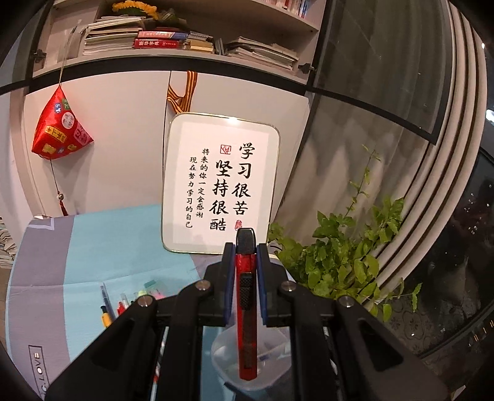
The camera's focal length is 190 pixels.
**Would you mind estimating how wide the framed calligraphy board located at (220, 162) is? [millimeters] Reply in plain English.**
The framed calligraphy board located at (220, 162) is approximately 190 mm in width.

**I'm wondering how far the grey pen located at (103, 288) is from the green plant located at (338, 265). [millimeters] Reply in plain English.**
The Euclidean distance from the green plant located at (338, 265) to the grey pen located at (103, 288) measures 624 mm.

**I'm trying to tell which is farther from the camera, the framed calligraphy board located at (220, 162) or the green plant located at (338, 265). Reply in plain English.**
Measured from the camera, the farther of the framed calligraphy board located at (220, 162) and the green plant located at (338, 265) is the green plant.

